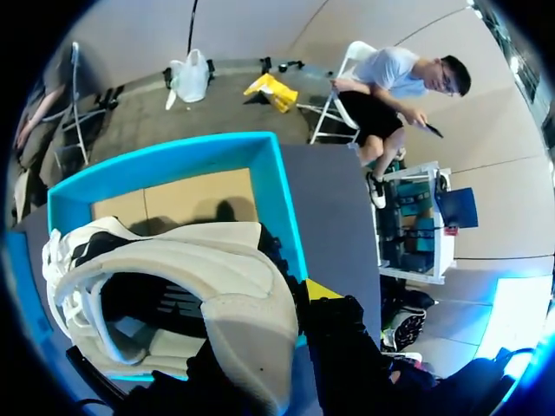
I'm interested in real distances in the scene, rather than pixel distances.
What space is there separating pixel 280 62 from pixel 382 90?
1.057m

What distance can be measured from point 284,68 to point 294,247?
68.38 inches

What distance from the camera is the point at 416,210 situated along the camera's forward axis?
3.523 ft

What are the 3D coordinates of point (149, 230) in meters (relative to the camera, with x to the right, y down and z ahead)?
(-0.251, 0.030, 0.255)

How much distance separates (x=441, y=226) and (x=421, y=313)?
628 mm

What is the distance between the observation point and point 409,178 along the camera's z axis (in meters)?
1.155

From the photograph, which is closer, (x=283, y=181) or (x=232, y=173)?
(x=283, y=181)

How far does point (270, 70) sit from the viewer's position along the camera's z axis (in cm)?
128.4

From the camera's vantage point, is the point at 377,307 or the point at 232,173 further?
the point at 377,307

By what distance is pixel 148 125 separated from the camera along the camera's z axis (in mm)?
853

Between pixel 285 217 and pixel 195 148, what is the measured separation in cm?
14.6

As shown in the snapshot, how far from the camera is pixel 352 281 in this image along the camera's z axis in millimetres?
440

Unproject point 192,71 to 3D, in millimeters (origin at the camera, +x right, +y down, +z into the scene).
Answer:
(-628, -919, 789)

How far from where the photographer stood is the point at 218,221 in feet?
1.025

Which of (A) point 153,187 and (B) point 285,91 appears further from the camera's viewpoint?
(B) point 285,91

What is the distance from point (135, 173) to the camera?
187mm

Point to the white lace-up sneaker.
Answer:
(216, 278)

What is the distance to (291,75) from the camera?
1374 millimetres
